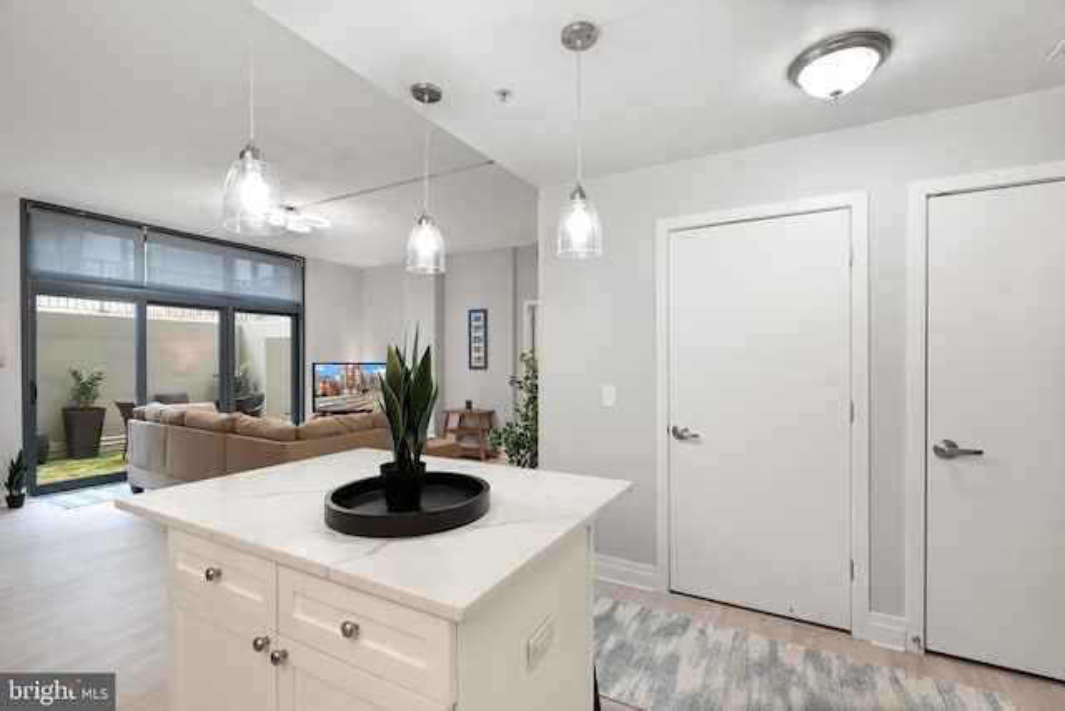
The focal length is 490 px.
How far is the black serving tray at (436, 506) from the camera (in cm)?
119.9
